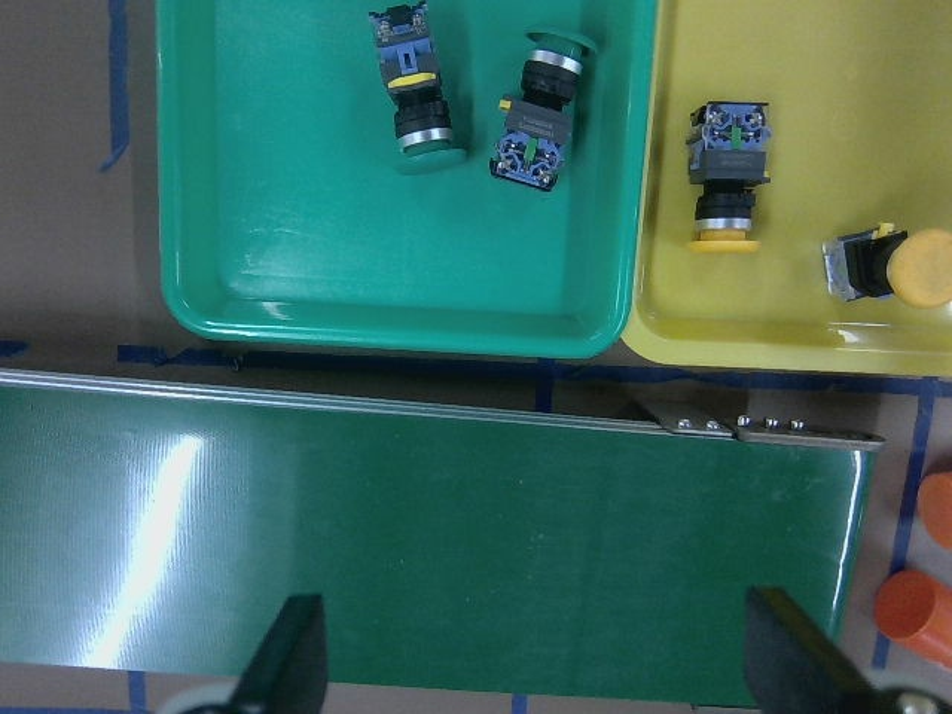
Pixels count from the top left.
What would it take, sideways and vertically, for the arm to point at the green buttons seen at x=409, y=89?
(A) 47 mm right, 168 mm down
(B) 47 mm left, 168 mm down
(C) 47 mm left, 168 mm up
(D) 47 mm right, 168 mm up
(C) 47 mm left, 168 mm up
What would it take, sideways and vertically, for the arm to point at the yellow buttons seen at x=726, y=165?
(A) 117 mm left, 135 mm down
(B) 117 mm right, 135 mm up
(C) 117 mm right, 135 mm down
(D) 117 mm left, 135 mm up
(B) 117 mm right, 135 mm up
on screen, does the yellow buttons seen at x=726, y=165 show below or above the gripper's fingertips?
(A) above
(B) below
(A) above
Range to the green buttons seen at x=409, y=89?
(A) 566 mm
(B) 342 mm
(B) 342 mm
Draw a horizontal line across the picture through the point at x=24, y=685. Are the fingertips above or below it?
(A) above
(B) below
(A) above
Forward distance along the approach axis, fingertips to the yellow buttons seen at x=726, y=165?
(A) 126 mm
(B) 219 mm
(B) 219 mm
